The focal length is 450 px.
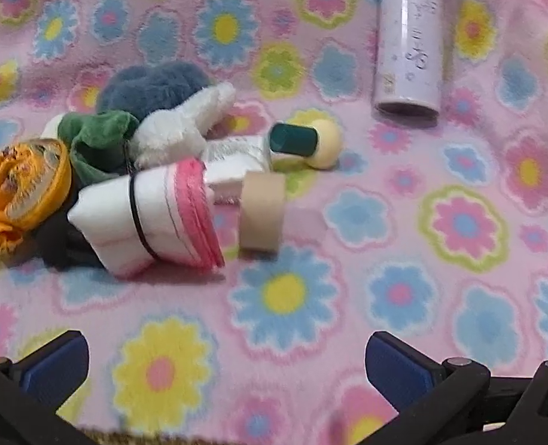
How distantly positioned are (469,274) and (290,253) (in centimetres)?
11.6

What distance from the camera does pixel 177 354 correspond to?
226 millimetres

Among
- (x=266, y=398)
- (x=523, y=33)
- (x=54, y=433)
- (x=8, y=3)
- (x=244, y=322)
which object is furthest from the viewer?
(x=8, y=3)

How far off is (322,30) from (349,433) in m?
0.352

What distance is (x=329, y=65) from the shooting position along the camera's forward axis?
41.4 cm

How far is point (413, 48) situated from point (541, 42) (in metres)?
0.117

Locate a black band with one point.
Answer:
(136,215)

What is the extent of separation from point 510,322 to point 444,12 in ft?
0.975

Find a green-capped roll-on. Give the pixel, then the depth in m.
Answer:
(307,140), 0.330 m

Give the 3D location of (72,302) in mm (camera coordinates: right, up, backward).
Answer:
(-120, -48, -246)

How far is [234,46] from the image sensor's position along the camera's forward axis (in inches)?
16.20

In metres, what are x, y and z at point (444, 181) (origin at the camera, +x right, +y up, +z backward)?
(0.133, 0.032, -0.330)

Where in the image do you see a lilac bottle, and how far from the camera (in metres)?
[411, 30], 0.361 metres

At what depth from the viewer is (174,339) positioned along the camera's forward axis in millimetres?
231

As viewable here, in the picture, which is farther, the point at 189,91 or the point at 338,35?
the point at 338,35

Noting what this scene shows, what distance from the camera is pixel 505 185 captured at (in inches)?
13.06

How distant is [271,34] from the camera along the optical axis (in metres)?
0.406

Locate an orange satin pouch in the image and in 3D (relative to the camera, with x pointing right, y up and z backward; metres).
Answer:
[26,191], at (-0.153, 0.020, -0.247)

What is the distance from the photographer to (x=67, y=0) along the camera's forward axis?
0.400 meters

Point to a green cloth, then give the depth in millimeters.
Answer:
(100,137), 297 millimeters

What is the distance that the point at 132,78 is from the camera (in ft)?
1.254

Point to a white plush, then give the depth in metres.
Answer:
(184, 122), 0.314 metres

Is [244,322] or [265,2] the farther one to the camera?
[265,2]
